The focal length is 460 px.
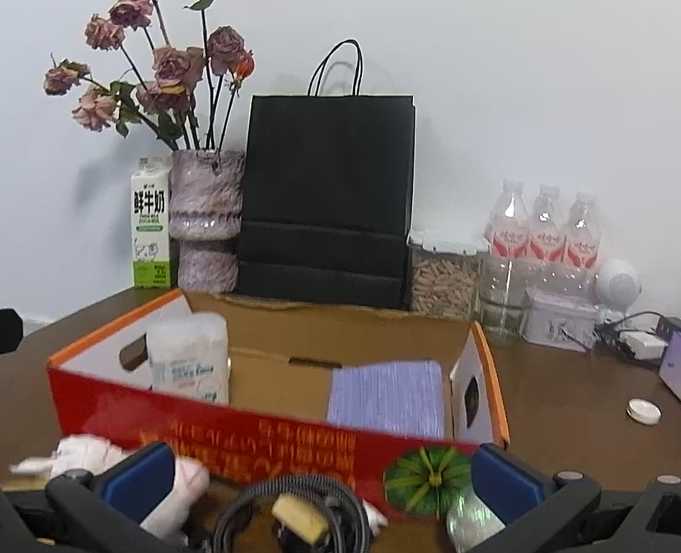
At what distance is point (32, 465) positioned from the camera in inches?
9.73

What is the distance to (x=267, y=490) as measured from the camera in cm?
24.1

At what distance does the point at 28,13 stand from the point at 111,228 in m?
0.671

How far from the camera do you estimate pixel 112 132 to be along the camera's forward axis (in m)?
0.836

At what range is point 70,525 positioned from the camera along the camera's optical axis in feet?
0.208

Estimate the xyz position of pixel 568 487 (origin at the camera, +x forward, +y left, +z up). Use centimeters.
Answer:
(7.8, -4.7, -4.2)

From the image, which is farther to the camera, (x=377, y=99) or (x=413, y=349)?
(x=377, y=99)

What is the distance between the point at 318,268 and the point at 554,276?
14.38 inches

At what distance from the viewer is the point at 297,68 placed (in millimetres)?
734

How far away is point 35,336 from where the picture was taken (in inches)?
20.41

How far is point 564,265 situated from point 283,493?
23.01 inches

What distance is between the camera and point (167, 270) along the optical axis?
0.766 metres

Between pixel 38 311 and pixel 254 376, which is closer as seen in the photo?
pixel 254 376

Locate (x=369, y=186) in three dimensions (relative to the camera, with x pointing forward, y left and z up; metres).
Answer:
(0.642, -0.041, 0.128)

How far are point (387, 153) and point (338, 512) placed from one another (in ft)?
1.656

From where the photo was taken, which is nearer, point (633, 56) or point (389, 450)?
point (389, 450)

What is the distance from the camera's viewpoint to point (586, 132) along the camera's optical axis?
2.131ft
